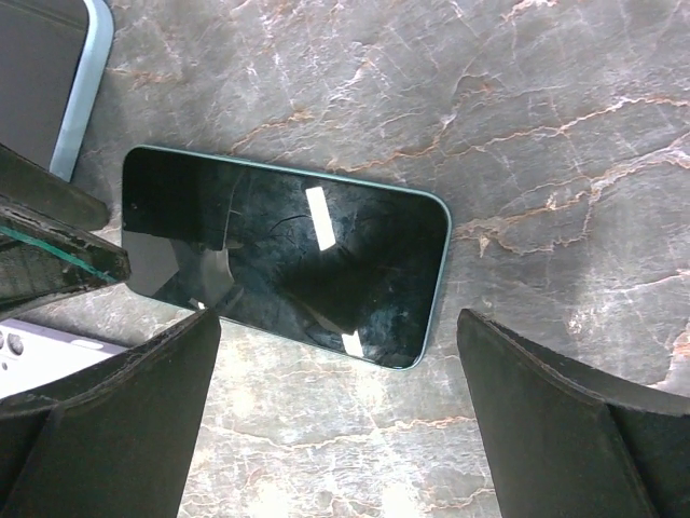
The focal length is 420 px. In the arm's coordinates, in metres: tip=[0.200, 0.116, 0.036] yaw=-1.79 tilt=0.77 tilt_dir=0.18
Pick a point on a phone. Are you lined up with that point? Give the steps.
Phone: at (319, 259)
Spot straight below the gripper: (356, 303)
Gap right in the picture ≈ -0.016 m
Gap up in the picture ≈ 0.017 m
Picture right, in the arm's axes = (cos(yaw), sin(yaw)) = (cos(-1.79), sin(-1.79)) = (-0.217, -0.976)
Picture up, in the arm's axes = (-sin(yaw), cos(yaw)) = (0.976, -0.217)
Move = gap right × picture right + gap up × picture up = -0.016 × (-0.217, -0.976) + 0.017 × (0.976, -0.217) = (0.020, 0.012) m
Goal = tip + move = (0.200, 0.116) + (0.020, 0.012) = (0.220, 0.128) m
Length of the move = √(0.020² + 0.012²) = 0.023 m
Lined up (within 0.02 m)? 0.023 ≥ 0.02, so no
